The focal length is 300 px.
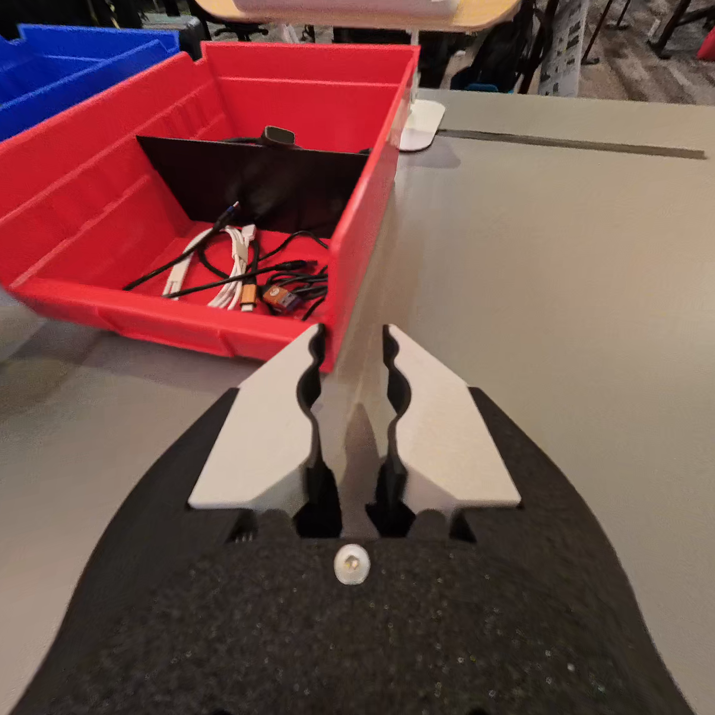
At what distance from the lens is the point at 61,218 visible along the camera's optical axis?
0.20m

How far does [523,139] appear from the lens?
15.46 inches

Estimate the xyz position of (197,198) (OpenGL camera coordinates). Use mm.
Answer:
(-145, 145, -273)

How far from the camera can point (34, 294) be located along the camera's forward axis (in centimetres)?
17.6

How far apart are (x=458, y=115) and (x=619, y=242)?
1.027 ft

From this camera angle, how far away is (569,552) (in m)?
0.05

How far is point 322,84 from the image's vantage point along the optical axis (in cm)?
29.2

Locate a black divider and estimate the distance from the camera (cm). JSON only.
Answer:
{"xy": [251, 185], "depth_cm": 24.9}

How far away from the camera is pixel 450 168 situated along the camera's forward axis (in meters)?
0.35

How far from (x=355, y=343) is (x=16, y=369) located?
0.24 m

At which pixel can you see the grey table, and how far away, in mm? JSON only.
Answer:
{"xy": [542, 309], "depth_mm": 230}

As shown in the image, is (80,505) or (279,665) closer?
(279,665)

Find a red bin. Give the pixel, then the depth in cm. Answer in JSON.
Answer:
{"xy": [154, 321], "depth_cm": 16.7}

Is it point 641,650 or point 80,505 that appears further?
point 80,505

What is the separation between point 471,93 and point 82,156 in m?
0.55

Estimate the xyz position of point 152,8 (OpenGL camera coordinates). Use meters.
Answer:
(-1.787, 3.046, -2.620)

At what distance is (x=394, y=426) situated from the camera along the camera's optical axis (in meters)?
0.08

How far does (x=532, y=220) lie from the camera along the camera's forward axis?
0.963 feet

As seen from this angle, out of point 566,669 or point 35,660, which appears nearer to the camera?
point 566,669

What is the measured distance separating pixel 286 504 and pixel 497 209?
1.111 ft
